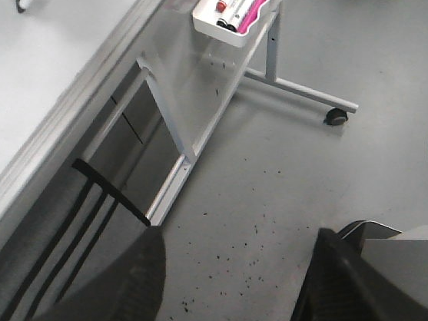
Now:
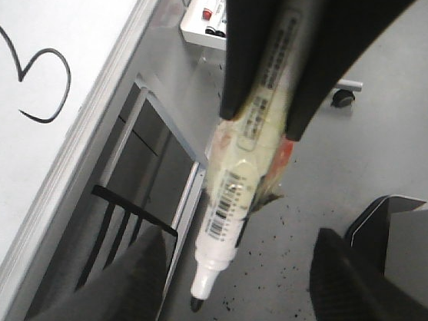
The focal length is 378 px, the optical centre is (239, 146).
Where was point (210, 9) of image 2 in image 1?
[225, 2]
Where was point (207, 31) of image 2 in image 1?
[218, 22]
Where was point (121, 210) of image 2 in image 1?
[99, 189]
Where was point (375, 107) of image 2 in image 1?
[365, 131]
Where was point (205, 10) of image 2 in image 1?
[220, 2]
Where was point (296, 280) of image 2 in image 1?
[260, 291]
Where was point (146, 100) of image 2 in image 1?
[144, 81]
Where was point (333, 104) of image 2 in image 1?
[325, 121]
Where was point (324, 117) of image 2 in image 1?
[315, 133]
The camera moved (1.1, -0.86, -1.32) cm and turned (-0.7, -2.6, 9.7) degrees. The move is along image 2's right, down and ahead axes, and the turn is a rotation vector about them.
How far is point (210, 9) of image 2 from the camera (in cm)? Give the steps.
In image 1: (225, 2)
Lens distortion: small
Without the rotation = (225, 2) rotated by (0.7, 2.6, -9.7) degrees = (218, 0)
Disparity in y = 0 - 9 = -9 px, too small to triangulate
Estimated depth ≈ 55.6 cm
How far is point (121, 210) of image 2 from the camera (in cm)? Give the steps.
In image 1: (99, 189)
Lens distortion: small
Without the rotation = (99, 189) rotated by (0.7, 2.6, -9.7) degrees = (127, 205)
Disparity in x = 127 - 121 = 6 px, too small to triangulate
Estimated depth ≈ 47.0 cm
